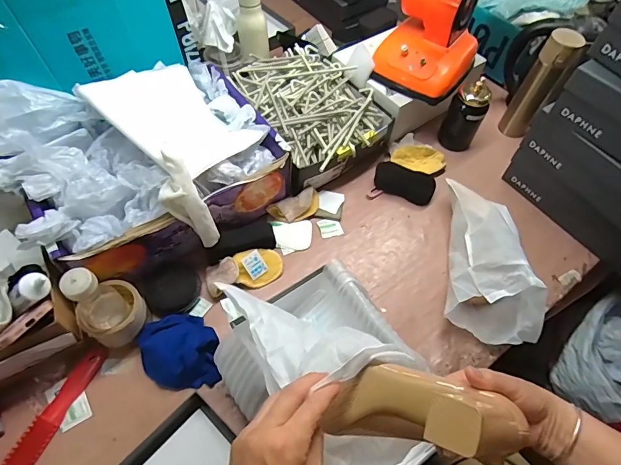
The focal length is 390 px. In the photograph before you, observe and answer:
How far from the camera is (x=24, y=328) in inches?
20.29

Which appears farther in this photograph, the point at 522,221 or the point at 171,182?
the point at 522,221

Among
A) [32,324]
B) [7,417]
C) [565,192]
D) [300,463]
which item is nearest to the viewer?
[300,463]

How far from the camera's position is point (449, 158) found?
91.1 cm

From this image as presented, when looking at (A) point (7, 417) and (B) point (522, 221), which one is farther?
(B) point (522, 221)

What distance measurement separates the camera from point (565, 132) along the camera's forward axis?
69.3 centimetres

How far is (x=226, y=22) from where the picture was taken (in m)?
0.88

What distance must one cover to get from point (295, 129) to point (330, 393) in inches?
22.60

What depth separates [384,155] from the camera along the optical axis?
0.88 m

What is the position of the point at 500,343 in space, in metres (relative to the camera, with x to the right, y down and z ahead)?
(0.306, 0.179, 0.636)

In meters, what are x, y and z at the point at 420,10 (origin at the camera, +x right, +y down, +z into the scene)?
(0.221, -0.450, 0.795)

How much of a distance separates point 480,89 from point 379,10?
469 mm

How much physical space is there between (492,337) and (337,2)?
92.9cm

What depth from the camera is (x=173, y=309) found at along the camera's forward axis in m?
0.67

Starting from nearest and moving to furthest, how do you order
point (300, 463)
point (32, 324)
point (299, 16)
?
point (300, 463) → point (32, 324) → point (299, 16)

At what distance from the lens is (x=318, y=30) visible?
39.80 inches

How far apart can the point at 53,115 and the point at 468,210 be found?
74.4 centimetres

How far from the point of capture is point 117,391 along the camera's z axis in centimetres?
60.1

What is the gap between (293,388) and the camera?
32.6cm

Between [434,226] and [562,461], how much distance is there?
1.549ft

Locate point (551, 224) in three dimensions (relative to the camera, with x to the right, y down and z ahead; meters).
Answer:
(0.494, -0.017, 0.806)

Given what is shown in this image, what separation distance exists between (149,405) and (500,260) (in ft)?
1.92
